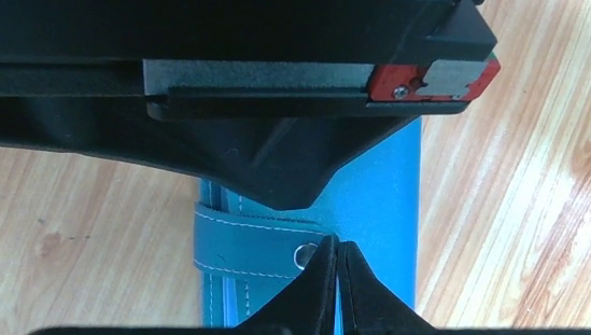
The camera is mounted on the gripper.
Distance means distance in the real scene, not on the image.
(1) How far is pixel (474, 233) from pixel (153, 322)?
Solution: Just about 13.4 cm.
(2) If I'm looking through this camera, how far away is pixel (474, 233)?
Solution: Looks like 19.4 cm.
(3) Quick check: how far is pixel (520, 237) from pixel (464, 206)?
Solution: About 3.4 cm, straight-line.
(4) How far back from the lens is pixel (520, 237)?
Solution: It's about 19.9 cm away.
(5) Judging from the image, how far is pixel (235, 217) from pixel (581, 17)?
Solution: 16.6 cm
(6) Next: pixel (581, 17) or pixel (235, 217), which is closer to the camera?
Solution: Pixel (235, 217) is closest.
